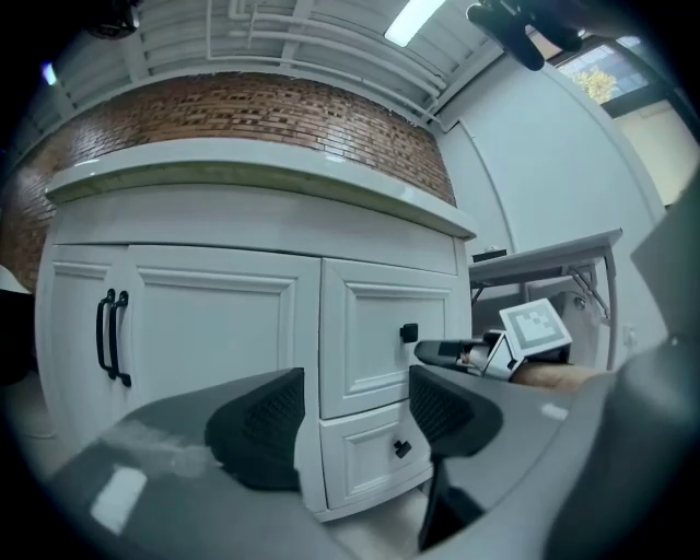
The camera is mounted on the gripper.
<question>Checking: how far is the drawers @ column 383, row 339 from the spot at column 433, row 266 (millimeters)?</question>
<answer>172 mm.</answer>
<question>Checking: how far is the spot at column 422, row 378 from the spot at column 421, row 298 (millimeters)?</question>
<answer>217 mm.</answer>
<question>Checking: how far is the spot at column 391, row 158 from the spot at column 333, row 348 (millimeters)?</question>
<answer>1205 mm.</answer>
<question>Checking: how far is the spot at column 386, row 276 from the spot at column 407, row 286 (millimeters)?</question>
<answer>43 mm.</answer>
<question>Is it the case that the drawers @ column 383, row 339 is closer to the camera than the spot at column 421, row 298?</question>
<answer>Yes.</answer>
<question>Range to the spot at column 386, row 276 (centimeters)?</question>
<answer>24 cm.</answer>
